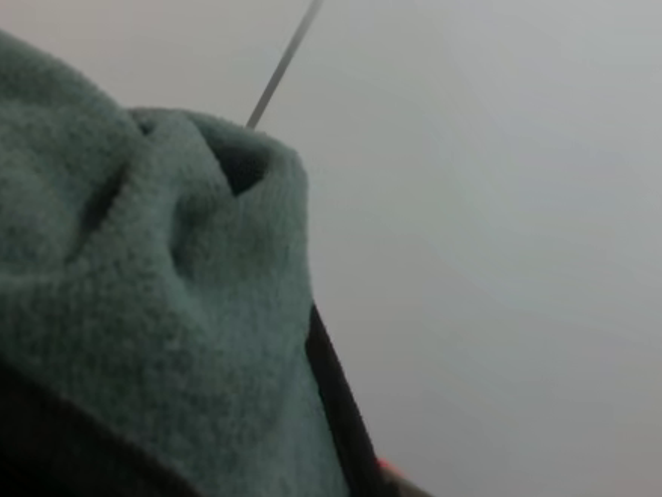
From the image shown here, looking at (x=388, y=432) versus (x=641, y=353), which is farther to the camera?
(x=641, y=353)

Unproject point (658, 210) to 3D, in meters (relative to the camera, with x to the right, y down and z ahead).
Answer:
(0.179, -0.021, 0.509)

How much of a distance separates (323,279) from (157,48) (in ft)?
0.412

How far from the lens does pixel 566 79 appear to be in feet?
1.543

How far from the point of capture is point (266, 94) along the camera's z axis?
1.304ft

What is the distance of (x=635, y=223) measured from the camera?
50.2 centimetres

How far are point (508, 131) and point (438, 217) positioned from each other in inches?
2.30

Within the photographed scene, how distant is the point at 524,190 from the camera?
466 millimetres

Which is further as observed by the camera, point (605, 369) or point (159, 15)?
point (605, 369)

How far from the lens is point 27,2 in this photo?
13.69 inches

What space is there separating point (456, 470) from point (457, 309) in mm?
81

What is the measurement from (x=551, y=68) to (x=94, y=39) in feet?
0.754

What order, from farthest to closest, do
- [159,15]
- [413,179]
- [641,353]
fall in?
[641,353], [413,179], [159,15]

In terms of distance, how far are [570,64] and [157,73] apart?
21.7 cm

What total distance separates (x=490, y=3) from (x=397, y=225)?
117 millimetres

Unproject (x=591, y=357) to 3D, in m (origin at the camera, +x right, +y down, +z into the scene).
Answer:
(0.140, 0.059, 0.498)

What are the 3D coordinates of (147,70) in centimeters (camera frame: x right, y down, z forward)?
(-7.5, -7.3, 37.1)

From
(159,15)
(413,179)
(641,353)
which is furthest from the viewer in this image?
(641,353)

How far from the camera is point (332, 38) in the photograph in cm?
40.9

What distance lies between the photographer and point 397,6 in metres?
0.423

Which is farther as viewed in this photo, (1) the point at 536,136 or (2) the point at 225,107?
(1) the point at 536,136

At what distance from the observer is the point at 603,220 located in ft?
1.614

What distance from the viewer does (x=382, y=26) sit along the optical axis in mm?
420
